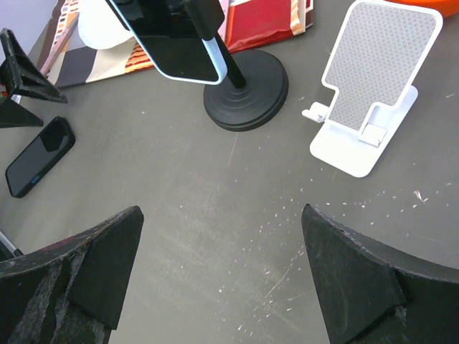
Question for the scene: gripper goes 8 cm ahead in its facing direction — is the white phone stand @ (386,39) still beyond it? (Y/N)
Y
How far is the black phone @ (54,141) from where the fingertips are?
44.5 cm
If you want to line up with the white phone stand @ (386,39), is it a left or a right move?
Right
